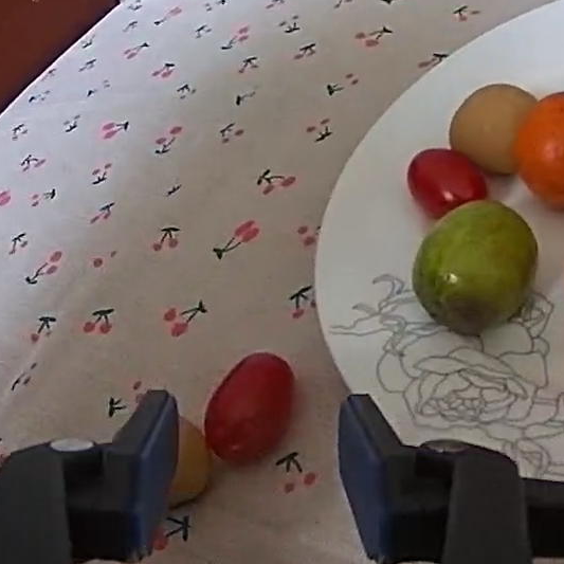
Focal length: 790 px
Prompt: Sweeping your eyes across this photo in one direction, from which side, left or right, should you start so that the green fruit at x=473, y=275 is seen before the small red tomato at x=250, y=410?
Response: right

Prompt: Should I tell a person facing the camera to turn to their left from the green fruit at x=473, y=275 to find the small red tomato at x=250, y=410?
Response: no

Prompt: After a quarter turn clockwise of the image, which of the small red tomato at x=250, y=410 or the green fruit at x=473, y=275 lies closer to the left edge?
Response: the small red tomato

